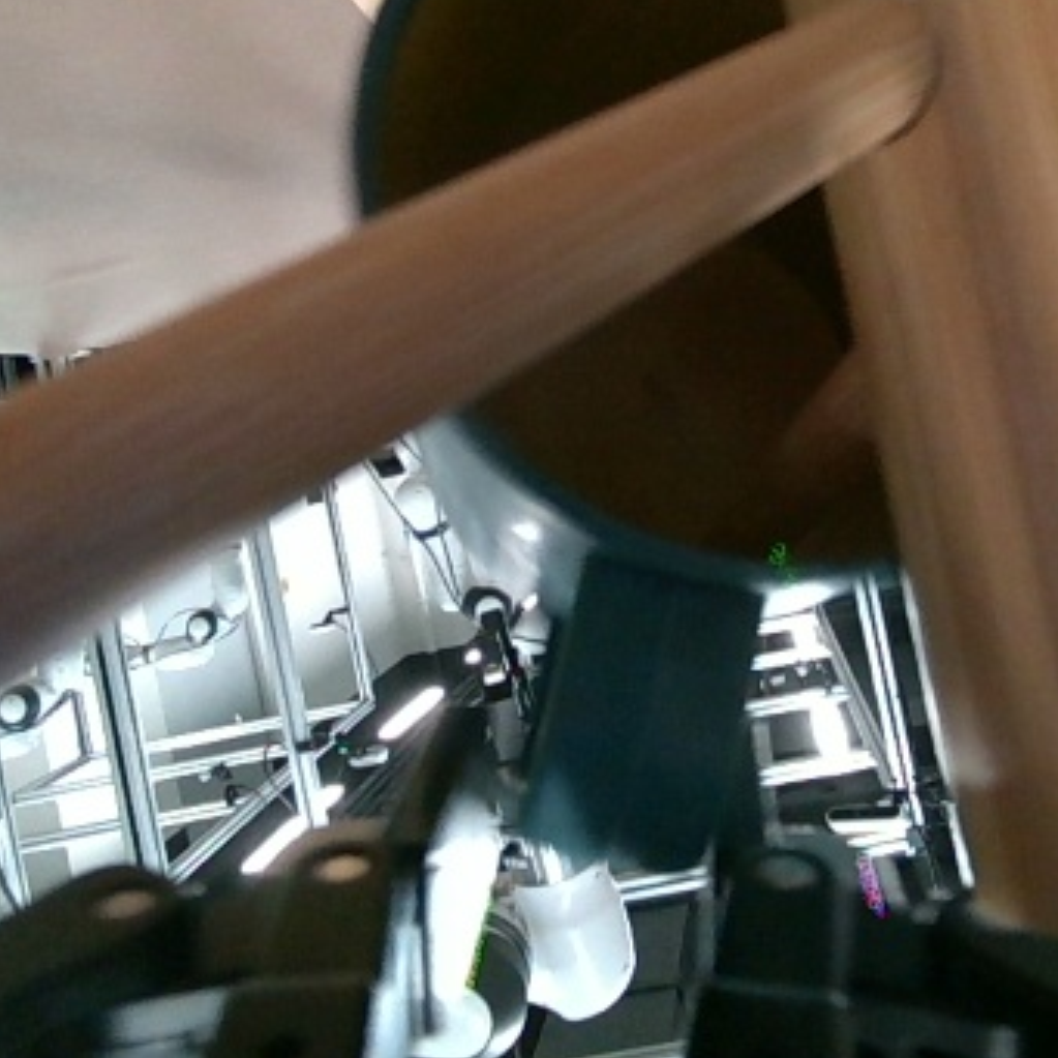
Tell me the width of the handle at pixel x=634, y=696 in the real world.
0.7 inches.

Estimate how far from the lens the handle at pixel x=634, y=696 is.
4.2 inches.

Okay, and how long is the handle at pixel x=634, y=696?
1.1 inches.

